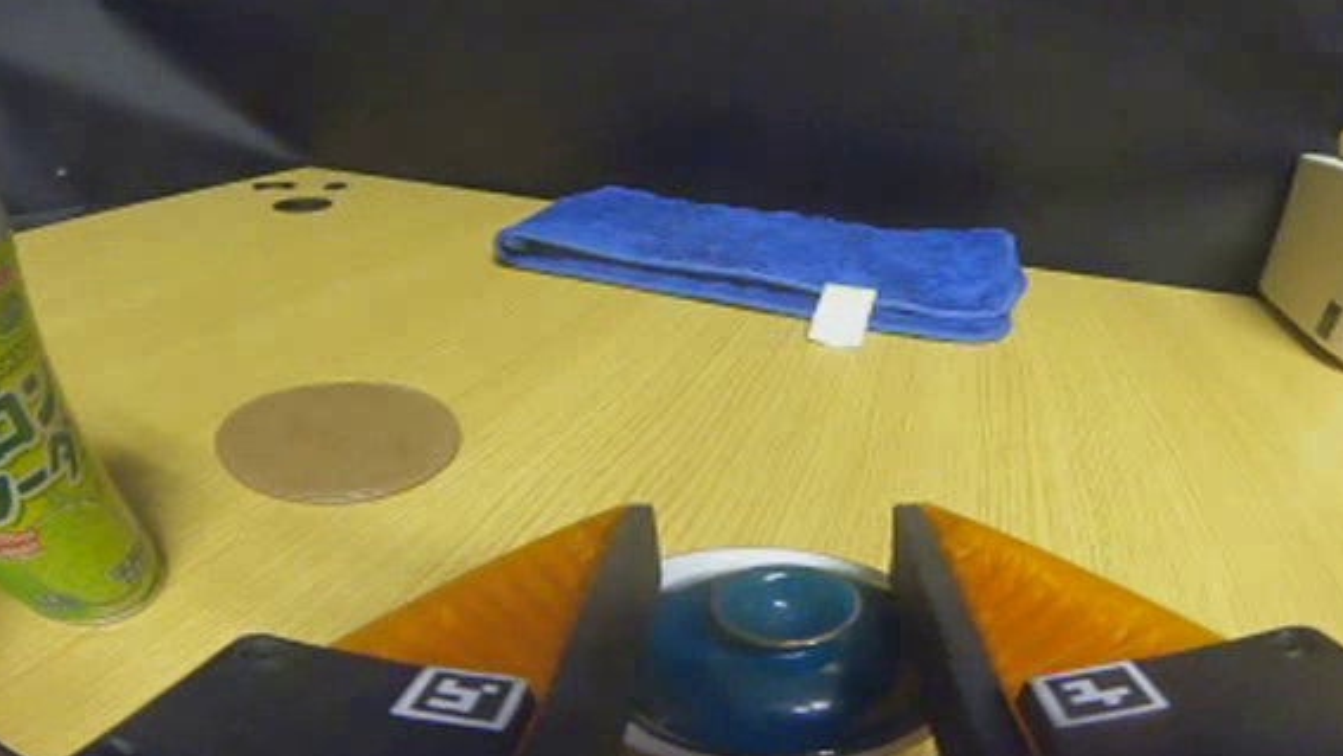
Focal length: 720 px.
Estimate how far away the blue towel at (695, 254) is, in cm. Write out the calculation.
Real size ≈ 33.7 cm
Endpoints: (503, 234), (1021, 290)
Apparent size = √((1021 − 503)² + (290 − 234)²) = 521 px
Distance = focal length × real size ÷ apparent size = 720 × 33.7 ÷ 521 = 46.6 cm
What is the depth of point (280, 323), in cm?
30.4
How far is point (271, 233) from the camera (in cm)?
42.4
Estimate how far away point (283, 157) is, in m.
0.59
